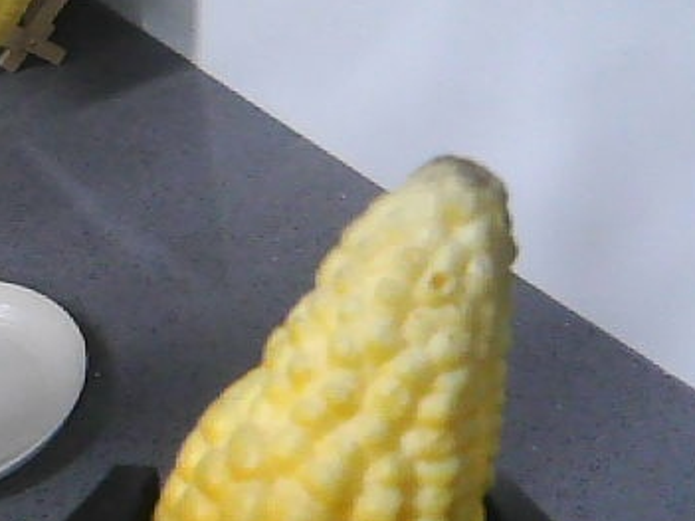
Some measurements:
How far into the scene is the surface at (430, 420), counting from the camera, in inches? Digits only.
3.8
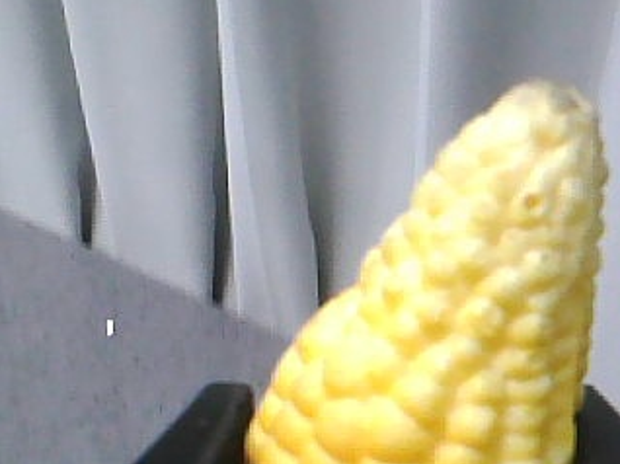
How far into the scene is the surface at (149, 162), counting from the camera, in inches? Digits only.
25.3
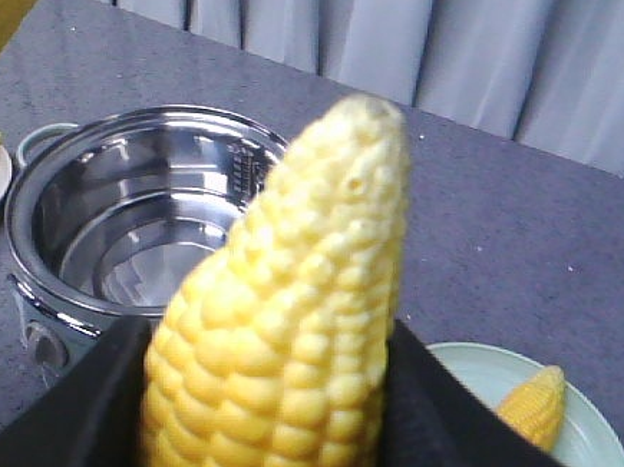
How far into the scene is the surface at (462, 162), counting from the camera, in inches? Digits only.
31.2
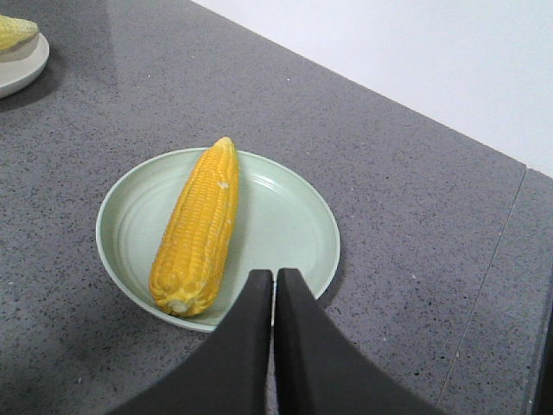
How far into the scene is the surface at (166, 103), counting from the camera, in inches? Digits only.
19.7
